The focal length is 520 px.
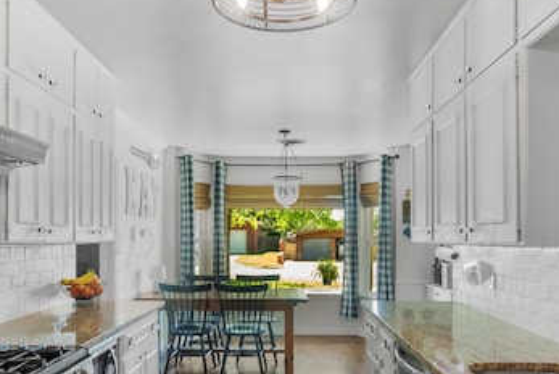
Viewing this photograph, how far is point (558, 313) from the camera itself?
217 centimetres

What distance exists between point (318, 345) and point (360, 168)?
2.35m

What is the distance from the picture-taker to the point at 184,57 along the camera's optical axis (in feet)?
10.7

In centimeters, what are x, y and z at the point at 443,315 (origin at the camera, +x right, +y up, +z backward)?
(95, -74, -295)

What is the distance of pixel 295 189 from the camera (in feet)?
19.1

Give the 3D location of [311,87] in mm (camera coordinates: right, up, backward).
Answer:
(233, 697, -3863)

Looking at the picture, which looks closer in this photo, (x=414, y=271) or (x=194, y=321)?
(x=194, y=321)

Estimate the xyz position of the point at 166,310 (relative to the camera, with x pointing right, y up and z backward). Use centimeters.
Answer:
(-108, -120, -494)

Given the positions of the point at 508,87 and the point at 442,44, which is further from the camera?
the point at 442,44

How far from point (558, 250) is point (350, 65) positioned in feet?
5.60

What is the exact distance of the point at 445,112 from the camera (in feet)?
8.96

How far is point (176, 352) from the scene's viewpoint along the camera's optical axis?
4.86 meters

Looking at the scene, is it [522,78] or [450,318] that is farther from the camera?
[450,318]

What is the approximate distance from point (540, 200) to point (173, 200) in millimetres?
5342

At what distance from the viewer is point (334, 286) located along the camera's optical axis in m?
7.07

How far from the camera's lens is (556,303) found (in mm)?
2197

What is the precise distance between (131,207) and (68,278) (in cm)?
170

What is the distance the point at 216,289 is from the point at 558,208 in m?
3.48

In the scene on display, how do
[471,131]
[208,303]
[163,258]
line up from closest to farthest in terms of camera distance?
[471,131]
[208,303]
[163,258]

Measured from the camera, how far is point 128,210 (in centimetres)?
497

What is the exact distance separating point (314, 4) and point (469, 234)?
1.21 metres

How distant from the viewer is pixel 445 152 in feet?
8.96

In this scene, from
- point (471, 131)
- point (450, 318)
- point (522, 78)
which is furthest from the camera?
point (450, 318)
